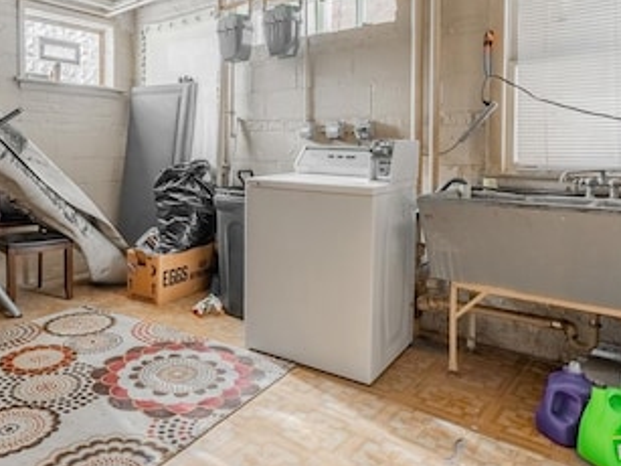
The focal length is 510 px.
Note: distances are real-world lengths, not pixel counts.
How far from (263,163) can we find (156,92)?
52.1 inches

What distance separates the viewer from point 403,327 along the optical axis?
10.3 feet

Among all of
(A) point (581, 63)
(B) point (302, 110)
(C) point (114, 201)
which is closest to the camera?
(A) point (581, 63)

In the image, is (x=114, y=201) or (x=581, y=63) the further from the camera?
(x=114, y=201)

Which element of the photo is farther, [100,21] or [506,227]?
[100,21]

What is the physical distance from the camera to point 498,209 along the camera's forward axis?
256 cm

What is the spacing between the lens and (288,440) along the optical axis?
2206 millimetres

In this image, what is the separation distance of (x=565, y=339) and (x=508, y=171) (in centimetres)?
93

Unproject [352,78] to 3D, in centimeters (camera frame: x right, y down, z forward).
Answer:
(26, -107, 354)

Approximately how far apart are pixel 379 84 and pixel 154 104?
2.13 metres

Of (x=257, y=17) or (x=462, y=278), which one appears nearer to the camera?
(x=462, y=278)

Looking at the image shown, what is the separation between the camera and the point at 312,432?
90.0 inches

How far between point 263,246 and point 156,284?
4.02 feet

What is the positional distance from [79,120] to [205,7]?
1513 mm

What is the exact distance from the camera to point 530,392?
9.33 feet

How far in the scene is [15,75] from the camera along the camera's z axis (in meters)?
3.70

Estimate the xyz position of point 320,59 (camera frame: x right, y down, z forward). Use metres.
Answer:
(0.05, -1.25, 3.64)

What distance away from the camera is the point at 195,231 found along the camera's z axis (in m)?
3.93

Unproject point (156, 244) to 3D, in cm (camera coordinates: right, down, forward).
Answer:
(-122, 8, 391)

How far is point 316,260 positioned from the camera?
2731mm

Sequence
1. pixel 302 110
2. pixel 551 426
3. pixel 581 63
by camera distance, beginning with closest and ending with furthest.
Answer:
pixel 551 426 < pixel 581 63 < pixel 302 110

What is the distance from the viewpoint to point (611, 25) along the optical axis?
2880 mm

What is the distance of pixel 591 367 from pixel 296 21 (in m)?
2.48
